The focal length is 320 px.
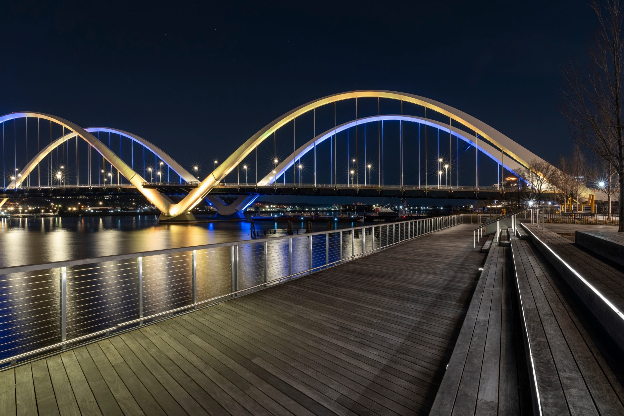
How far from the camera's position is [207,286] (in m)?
10.5

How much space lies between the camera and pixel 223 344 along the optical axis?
10.1 ft

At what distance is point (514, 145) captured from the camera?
102 feet

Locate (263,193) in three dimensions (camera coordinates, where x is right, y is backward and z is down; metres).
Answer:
(-6.93, -45.75, -2.14)

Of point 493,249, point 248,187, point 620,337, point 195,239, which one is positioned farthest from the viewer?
point 248,187

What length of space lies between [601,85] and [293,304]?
34.7 feet

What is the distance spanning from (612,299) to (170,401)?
149 inches

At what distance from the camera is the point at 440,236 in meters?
13.9

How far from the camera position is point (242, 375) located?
252cm

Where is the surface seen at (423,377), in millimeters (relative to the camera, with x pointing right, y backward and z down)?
(874, -2490, 1329)

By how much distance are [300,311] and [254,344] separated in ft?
3.46

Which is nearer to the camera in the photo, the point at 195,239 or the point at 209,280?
the point at 209,280

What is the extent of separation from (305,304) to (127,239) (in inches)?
1130

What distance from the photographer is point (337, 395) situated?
2.26 meters

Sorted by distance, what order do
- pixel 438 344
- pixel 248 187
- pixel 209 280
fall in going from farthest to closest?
pixel 248 187 → pixel 209 280 → pixel 438 344

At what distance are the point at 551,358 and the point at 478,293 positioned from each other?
2.11m

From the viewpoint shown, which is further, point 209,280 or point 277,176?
point 277,176

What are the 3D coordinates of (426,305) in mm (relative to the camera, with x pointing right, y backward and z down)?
(1547, -4285, 1318)

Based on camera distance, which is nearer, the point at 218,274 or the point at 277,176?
the point at 218,274

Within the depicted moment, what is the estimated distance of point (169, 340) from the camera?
3176 mm

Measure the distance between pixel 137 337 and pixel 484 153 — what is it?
131 ft

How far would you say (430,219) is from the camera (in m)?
15.8

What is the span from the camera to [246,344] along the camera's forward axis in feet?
10.2
